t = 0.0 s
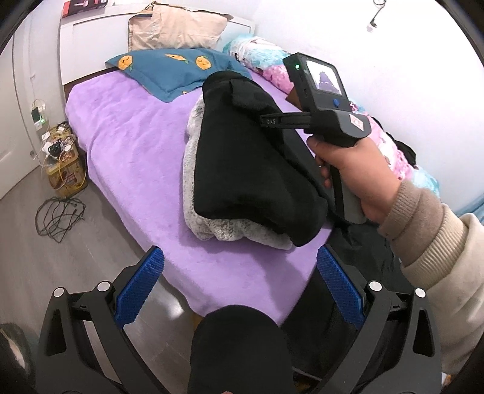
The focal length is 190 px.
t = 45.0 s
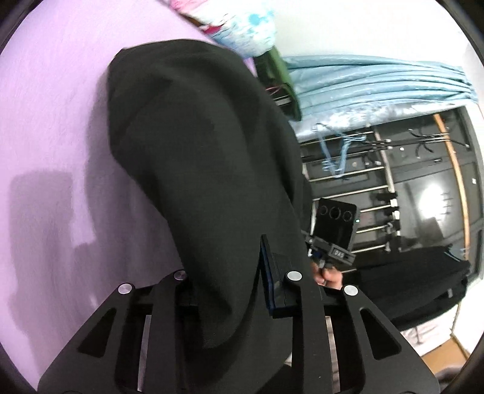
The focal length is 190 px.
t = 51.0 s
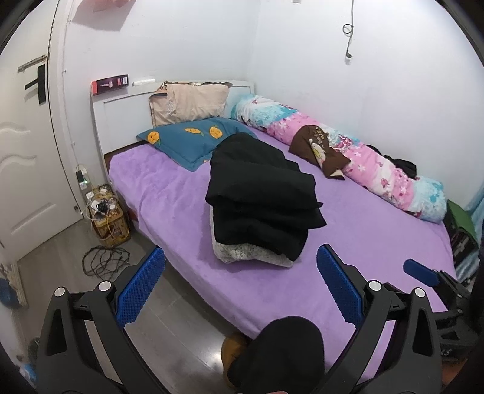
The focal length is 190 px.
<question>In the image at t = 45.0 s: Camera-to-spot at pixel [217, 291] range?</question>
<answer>roughly 8cm</answer>
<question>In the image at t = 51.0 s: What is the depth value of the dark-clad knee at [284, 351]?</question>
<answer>roughly 27cm</answer>
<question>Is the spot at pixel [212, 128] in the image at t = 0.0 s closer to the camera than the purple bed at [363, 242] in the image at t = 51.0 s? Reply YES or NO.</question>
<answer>YES</answer>
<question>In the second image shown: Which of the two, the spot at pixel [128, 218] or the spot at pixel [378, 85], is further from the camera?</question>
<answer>the spot at pixel [378, 85]</answer>
